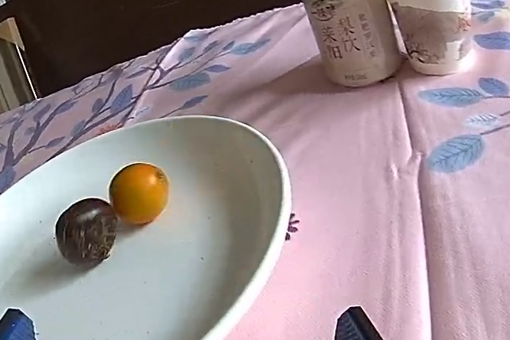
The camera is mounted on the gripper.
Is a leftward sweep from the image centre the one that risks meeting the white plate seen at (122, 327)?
yes
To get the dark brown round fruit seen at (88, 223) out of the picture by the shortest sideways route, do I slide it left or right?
left
